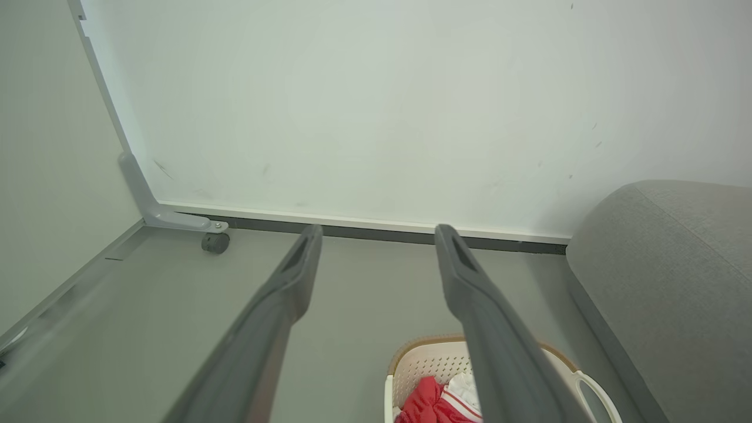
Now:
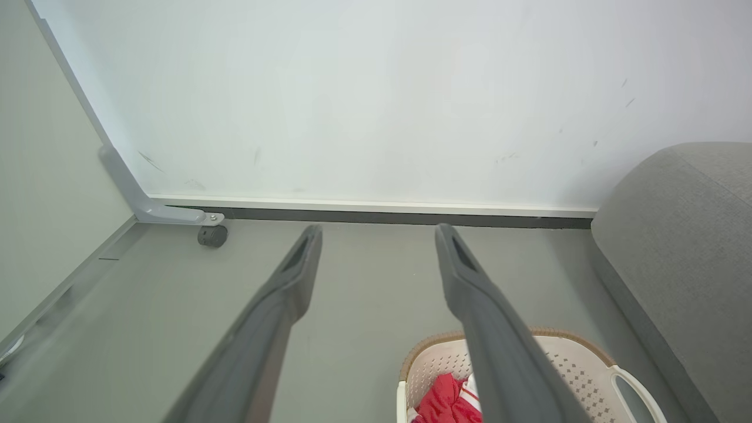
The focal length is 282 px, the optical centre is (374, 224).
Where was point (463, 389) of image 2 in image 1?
[444, 391]
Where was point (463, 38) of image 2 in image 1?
[455, 81]
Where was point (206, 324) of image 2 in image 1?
[206, 324]
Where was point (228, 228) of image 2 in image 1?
[231, 237]
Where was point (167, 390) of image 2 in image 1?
[166, 385]
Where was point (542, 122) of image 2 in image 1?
[522, 156]
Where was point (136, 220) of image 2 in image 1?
[144, 223]
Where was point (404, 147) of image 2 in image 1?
[399, 171]
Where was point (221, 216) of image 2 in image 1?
[225, 224]
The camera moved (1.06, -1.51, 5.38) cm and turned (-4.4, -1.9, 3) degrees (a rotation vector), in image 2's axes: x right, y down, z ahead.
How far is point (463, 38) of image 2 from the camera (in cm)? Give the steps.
Match in image 1: (455, 81)
Lens distortion: small
Without the rotation = (455, 81) rotated by (4.4, 1.9, -3) degrees = (460, 46)
Shift in y = 46 - 38 = 8 px, too small to triangulate
Depth by eye ≈ 47.9 cm
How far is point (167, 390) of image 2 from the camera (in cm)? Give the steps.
Match in image 1: (166, 385)
Lens distortion: too large to triangulate
Depth by eye ≈ 44.1 cm
